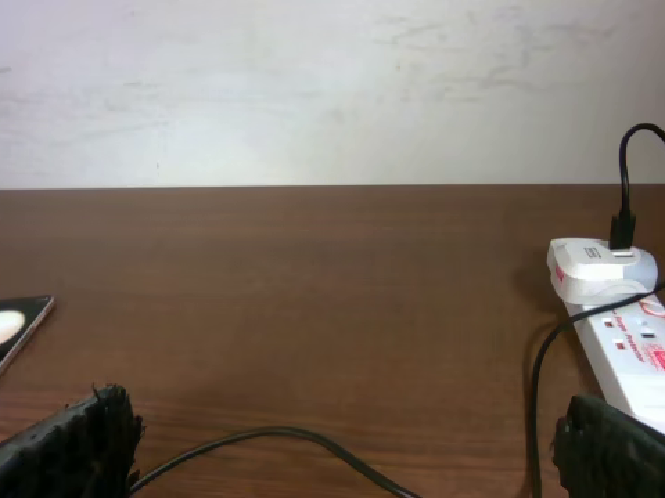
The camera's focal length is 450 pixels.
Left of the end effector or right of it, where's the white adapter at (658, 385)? Right
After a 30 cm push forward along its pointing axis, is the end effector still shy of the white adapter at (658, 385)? No
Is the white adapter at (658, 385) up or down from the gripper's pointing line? Down
